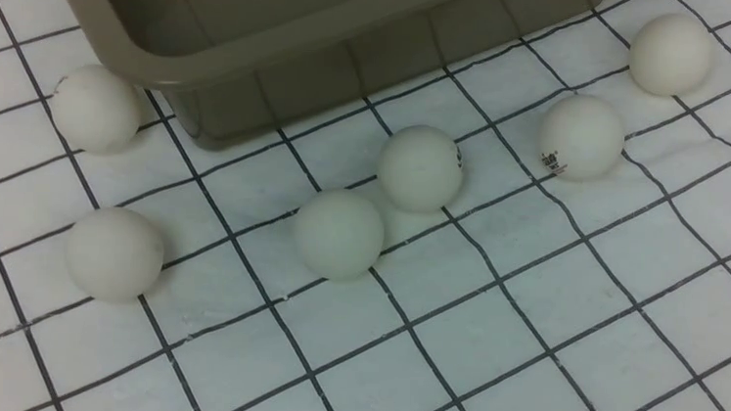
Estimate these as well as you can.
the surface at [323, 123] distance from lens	441 mm
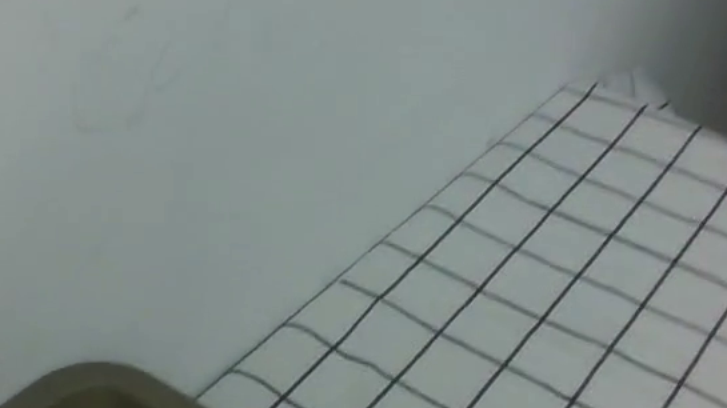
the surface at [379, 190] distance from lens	698 mm
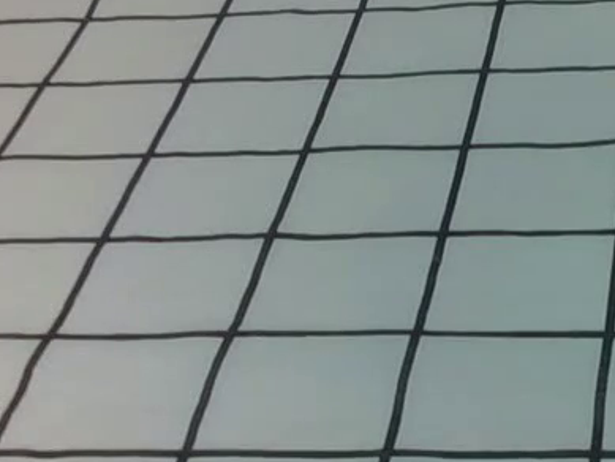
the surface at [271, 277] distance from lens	375 mm
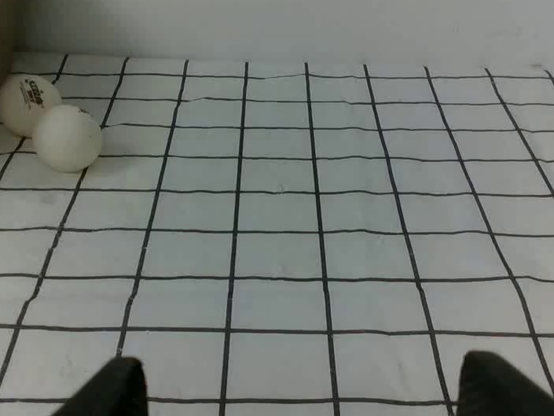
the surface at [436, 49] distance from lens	559 mm
